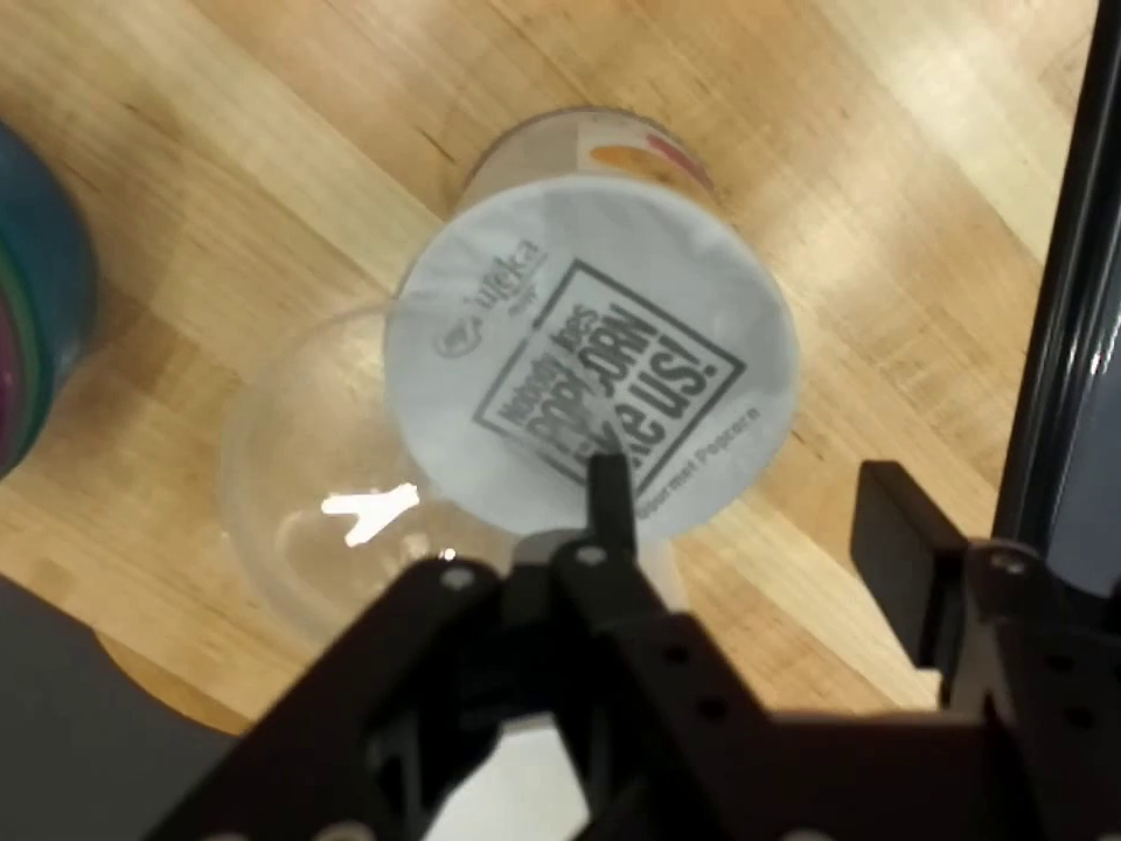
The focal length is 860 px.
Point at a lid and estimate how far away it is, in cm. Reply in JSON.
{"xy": [618, 307], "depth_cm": 15.1}
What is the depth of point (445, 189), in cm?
23.5
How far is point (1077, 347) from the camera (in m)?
0.244
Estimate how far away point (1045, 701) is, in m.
0.089
